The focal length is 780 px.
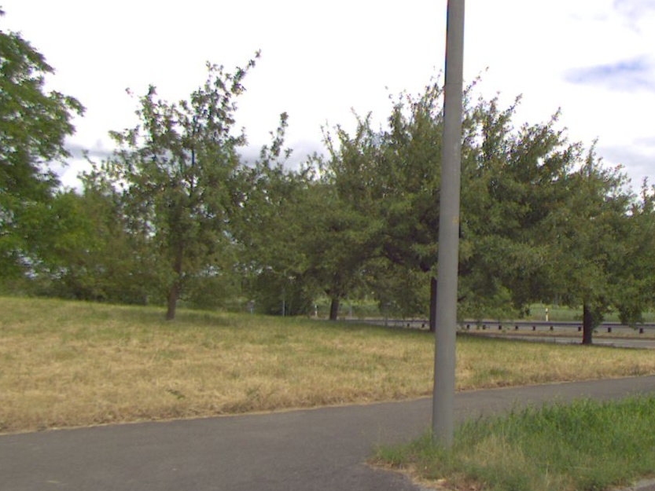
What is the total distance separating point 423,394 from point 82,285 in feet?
81.4

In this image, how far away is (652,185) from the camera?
2535cm

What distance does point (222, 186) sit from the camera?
14360 mm

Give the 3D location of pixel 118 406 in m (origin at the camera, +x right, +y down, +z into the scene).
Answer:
(-2.21, 1.66, 8.42)

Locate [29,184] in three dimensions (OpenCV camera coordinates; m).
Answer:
(-9.19, -1.78, 25.29)

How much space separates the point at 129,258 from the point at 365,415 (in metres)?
26.7

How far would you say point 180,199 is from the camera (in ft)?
48.4

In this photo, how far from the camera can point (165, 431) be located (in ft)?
25.2

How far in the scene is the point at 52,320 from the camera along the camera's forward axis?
1399 cm

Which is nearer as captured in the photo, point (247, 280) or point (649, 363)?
point (649, 363)

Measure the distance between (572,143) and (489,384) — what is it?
8.87m

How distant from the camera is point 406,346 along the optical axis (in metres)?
14.6

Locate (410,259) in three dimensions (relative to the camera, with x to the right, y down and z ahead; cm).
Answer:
(205, 33, 1913)

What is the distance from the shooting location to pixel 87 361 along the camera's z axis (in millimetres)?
10384

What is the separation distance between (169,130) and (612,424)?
39.0 ft

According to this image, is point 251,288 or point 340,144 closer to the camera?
point 340,144

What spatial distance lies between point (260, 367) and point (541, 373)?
15.8 ft

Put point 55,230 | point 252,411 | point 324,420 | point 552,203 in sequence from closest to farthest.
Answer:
point 324,420
point 252,411
point 552,203
point 55,230

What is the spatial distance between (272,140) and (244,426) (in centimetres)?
979

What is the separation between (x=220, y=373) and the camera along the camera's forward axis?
1051cm

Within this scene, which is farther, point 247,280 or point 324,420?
point 247,280

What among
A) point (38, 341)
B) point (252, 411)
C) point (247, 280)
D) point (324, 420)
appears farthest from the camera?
point (247, 280)

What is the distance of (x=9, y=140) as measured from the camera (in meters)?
22.7
